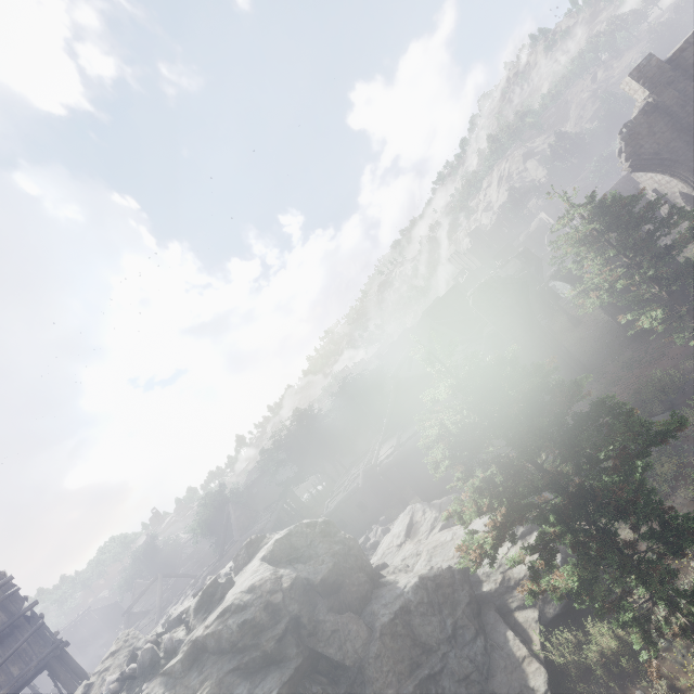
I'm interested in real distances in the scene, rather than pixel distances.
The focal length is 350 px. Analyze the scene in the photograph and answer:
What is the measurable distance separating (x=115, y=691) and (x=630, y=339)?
27986 mm

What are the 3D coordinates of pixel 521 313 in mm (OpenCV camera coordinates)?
(10831, -2058, 21594)

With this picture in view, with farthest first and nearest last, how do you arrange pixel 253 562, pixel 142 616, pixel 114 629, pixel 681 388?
1. pixel 114 629
2. pixel 142 616
3. pixel 681 388
4. pixel 253 562

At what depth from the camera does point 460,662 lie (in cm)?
907

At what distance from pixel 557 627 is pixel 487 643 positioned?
2.01 metres

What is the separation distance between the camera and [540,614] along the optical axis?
31.2 ft

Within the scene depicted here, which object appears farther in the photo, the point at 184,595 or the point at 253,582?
the point at 184,595

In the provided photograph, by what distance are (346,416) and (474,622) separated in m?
34.3

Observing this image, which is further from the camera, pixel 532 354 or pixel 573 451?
pixel 532 354

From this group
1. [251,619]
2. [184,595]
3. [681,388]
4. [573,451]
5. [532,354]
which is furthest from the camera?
[184,595]

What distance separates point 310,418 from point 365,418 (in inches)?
325

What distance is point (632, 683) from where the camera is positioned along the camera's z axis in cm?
730

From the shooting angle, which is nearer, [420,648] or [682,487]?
[420,648]

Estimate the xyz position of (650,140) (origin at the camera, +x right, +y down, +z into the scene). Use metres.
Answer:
(16.75, -11.41, 19.17)

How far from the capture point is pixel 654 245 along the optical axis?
1306 centimetres

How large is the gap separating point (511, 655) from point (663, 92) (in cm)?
2661

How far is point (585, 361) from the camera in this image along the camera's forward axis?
23.0m

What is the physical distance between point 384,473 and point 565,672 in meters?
13.6

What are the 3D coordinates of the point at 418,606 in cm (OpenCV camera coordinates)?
(207, 757, 1011)

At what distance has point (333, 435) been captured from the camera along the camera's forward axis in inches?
1854

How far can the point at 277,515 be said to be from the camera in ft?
117

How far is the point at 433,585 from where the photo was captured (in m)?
10.8

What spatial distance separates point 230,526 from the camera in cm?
4784
